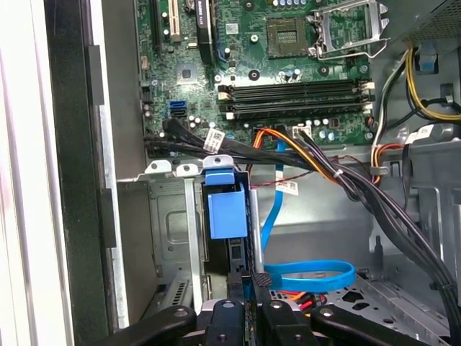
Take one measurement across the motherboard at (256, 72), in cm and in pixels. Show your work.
Physical span ≈ 24.7 cm
Edge pixels: (140, 72), (369, 72)
Span in pixels = 369 - 140 = 229 px
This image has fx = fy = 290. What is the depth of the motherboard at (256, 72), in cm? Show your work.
Distance from the camera = focal length · physical span / span in pixels = 290 · 24.7 / 229 = 31.3 cm
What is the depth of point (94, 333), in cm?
14.8
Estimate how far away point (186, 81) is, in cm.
30.4
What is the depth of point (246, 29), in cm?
30.5
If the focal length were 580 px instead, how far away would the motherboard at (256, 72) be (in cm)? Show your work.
Distance from the camera = focal length · physical span / span in pixels = 580 · 24.7 / 229 = 62.6 cm
